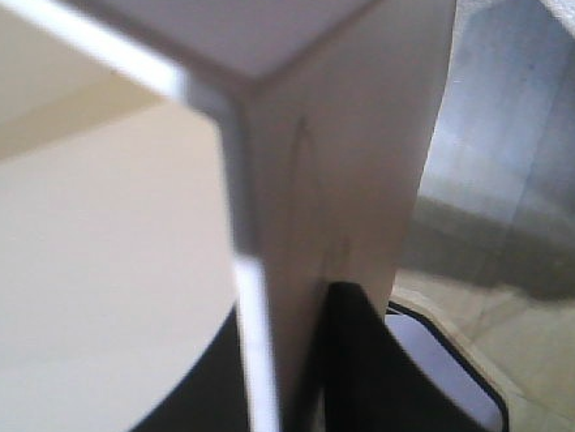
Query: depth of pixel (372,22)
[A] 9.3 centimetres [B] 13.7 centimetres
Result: [A] 9.3 centimetres
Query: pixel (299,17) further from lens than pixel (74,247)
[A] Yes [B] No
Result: [B] No
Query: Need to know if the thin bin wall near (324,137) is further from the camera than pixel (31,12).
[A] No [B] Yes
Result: [B] Yes
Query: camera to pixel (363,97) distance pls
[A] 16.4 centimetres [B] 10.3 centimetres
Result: [B] 10.3 centimetres
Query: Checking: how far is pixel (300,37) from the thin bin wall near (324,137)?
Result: 1.7 centimetres.
